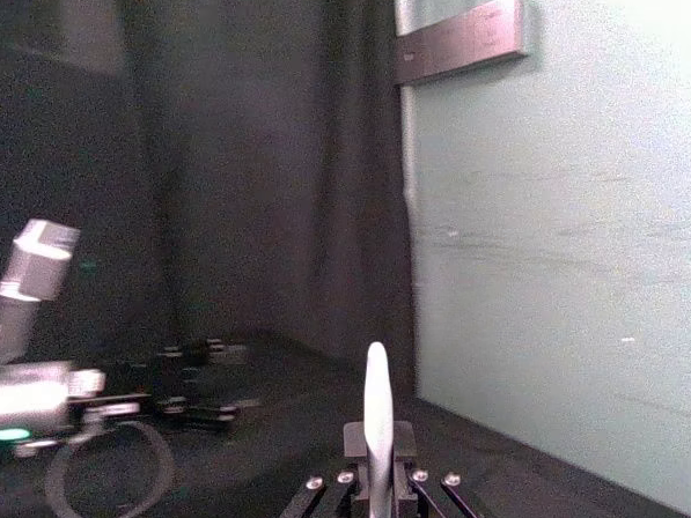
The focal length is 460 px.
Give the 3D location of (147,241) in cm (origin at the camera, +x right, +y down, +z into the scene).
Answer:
(-34.9, -3.2, 80.3)

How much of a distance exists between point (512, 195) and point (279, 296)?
19.14 inches

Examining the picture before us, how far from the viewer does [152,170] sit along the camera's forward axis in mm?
789

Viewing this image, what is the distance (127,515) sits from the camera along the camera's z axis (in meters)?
0.404

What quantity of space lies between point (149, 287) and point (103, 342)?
0.123 metres

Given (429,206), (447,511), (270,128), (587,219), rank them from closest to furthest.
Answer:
(447,511), (587,219), (270,128), (429,206)

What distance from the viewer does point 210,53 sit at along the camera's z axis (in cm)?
79.9

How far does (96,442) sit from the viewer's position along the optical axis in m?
0.525

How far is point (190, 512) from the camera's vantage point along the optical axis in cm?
40.5

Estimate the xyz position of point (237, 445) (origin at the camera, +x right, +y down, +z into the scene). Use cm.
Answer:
(-12.1, 21.0, 50.6)

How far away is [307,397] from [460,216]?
466 millimetres

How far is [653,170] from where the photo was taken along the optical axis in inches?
24.50

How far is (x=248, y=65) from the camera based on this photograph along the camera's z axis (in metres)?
0.832

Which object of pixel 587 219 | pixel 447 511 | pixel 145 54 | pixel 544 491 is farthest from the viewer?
pixel 145 54

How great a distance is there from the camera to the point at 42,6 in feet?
2.207

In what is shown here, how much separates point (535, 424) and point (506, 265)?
292 mm

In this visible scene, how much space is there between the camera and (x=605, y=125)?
660 mm

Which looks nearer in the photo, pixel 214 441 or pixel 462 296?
pixel 214 441

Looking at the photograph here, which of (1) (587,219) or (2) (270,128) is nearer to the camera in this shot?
(1) (587,219)

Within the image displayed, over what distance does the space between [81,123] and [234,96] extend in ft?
0.840

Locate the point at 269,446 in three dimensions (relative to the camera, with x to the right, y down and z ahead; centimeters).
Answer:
(-8.5, 20.9, 50.1)

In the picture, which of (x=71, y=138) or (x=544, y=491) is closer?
(x=544, y=491)

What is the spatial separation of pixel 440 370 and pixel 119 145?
0.749m
